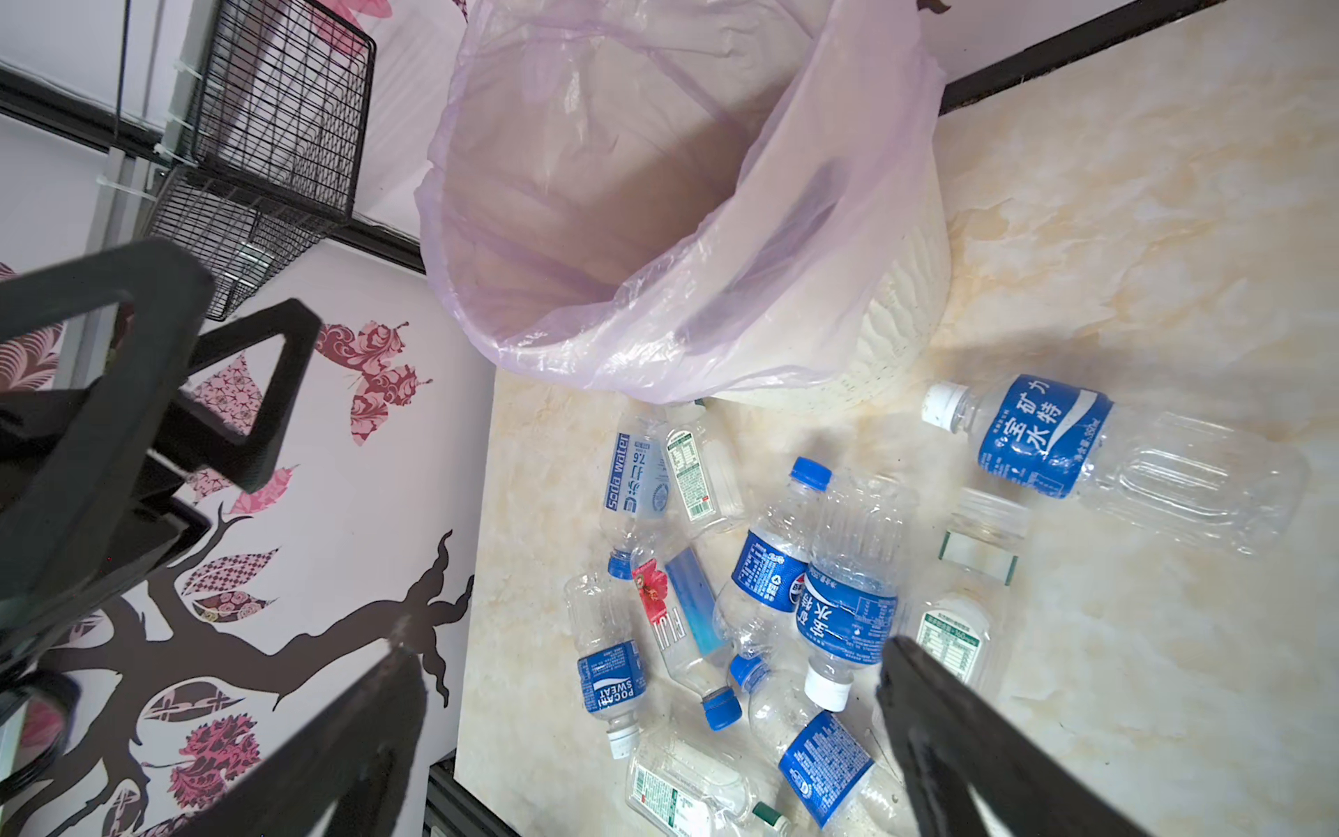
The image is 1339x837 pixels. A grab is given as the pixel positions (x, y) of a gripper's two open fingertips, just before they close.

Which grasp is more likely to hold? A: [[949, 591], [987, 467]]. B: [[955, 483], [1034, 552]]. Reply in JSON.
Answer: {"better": "B", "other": "blocked"}

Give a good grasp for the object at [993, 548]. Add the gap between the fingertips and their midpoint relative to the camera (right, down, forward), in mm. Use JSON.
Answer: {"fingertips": [[935, 520], [1041, 560]], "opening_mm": 61, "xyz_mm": [228, 90, 319]}

